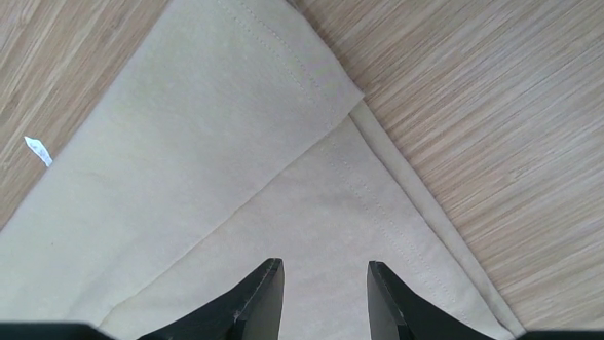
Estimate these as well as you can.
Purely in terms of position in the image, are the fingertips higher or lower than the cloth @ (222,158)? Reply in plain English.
In the image, the fingertips appear lower than the cloth @ (222,158).

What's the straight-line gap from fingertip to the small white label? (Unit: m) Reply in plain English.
About 0.216m straight-line.

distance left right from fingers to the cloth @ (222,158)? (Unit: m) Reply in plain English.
About 0.056m to the left.

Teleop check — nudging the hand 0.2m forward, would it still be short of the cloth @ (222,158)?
No

